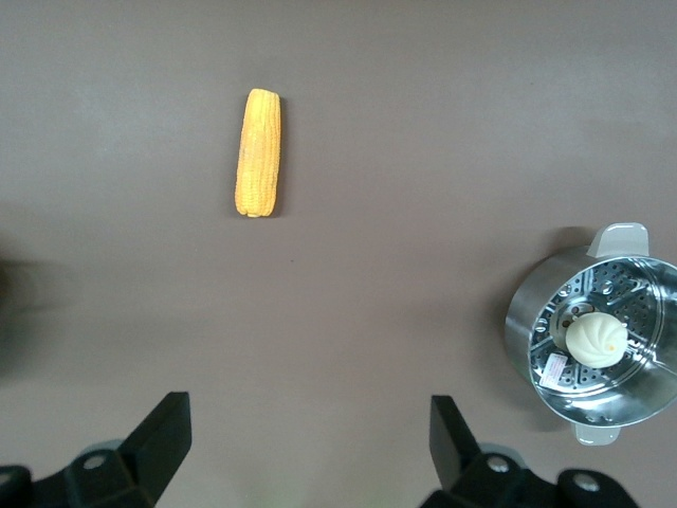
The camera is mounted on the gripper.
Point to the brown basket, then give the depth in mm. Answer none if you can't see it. none
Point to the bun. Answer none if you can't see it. (596, 339)
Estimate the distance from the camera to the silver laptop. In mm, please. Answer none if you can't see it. none
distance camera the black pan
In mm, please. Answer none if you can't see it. none
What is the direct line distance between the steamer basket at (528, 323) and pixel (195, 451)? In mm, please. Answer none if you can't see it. 527
